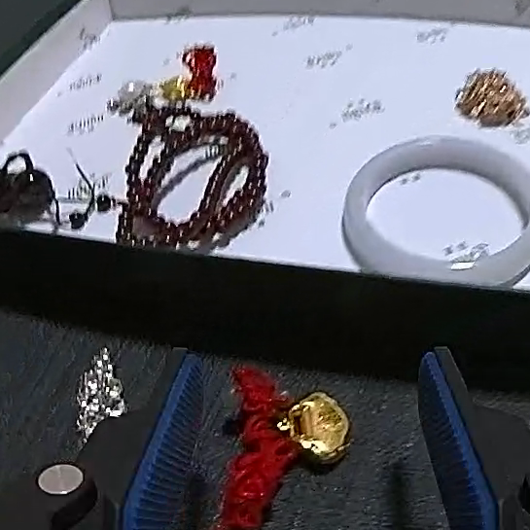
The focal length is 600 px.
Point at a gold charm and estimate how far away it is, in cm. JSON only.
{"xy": [319, 424], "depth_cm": 14.9}
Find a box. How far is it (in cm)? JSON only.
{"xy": [346, 60], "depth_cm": 28.3}
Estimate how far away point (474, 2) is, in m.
0.293
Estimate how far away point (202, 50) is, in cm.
26.9
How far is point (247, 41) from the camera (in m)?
0.306
